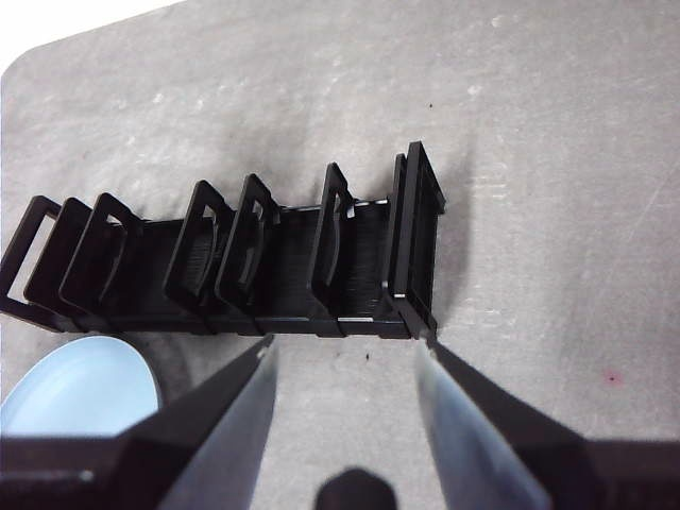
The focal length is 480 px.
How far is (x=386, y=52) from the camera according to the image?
496mm

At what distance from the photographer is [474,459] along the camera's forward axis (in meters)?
0.090

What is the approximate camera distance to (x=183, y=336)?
430 millimetres

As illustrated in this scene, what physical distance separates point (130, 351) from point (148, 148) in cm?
26.7

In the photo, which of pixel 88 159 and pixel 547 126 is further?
pixel 88 159

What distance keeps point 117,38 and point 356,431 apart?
27.87 inches

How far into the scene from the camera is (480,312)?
33.8 centimetres

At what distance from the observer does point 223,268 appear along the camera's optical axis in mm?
343

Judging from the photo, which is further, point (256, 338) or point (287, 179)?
point (287, 179)

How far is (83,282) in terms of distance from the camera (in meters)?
0.423

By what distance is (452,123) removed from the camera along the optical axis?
1.383ft

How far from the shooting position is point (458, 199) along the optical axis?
38.6 cm

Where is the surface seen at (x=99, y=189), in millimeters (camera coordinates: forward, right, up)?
(579, -300, 77)

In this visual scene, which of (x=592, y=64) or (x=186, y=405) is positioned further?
(x=592, y=64)

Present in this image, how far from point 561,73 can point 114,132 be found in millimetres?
530

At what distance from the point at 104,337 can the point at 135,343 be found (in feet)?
0.088

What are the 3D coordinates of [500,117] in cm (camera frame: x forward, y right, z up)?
(40.5, 12.8, 11.5)
